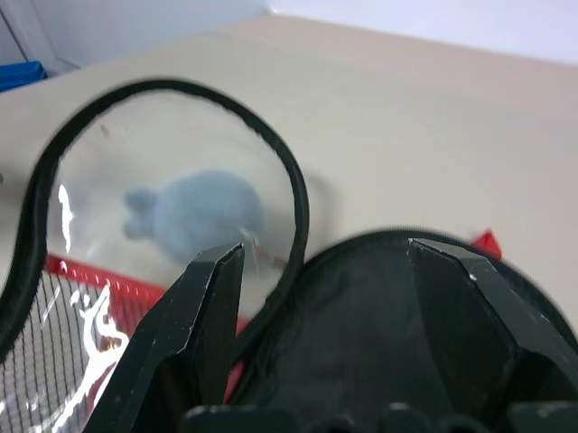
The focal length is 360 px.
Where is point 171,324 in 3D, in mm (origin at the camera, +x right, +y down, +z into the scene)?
(-20, 19, 64)

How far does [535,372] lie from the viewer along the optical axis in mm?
59

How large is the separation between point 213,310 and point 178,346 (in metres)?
0.012

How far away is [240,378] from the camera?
188 millimetres

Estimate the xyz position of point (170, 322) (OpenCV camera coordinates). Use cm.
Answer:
(-2.1, 1.9, 6.4)

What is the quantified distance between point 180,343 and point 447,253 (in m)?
0.060

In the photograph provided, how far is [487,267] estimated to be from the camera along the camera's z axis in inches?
2.97

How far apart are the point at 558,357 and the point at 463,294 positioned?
1.9 cm

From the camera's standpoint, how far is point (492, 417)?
65mm

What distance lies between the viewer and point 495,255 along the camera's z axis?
235 mm

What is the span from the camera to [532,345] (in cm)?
5.9

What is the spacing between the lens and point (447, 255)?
8.1 centimetres

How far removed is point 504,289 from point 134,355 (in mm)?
70

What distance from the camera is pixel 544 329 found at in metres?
0.061

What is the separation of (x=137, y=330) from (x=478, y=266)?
0.070 metres

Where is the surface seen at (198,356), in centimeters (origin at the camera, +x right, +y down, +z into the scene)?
(-1.5, 2.5, 6.3)

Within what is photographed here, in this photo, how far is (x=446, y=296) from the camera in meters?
0.080
